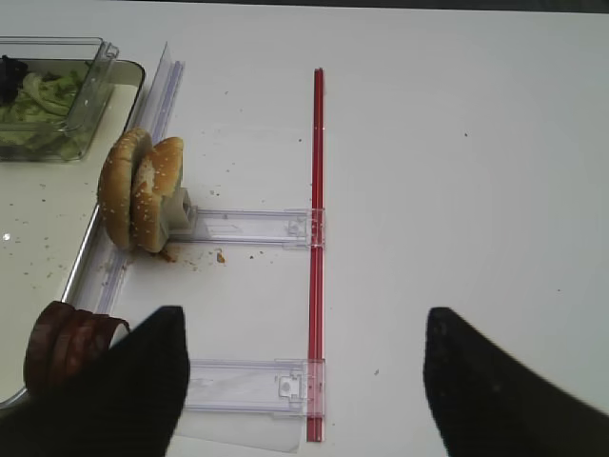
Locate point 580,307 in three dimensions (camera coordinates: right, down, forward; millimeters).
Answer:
(217, 74, 371)

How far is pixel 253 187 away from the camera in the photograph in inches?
17.27

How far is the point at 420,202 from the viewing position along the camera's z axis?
43.1cm

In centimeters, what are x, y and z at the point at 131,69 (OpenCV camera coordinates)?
(-19.1, -15.8, 51.0)

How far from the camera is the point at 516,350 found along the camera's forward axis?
34.9 centimetres

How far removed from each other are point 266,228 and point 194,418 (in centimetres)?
16.2

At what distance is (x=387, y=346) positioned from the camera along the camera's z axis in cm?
34.8

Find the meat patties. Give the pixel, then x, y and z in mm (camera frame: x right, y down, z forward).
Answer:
(67, 342), at (-143, 76, 279)

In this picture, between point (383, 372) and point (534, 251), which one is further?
point (534, 251)

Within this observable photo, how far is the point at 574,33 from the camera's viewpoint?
0.603 m

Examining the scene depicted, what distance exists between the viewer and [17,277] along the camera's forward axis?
375mm

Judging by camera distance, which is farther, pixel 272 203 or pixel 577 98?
pixel 577 98

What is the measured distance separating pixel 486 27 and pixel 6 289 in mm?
607

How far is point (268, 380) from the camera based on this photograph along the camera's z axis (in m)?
0.331

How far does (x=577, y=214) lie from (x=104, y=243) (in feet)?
1.375

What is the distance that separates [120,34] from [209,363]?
438 mm

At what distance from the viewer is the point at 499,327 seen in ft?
1.179

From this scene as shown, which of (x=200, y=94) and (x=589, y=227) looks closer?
(x=589, y=227)
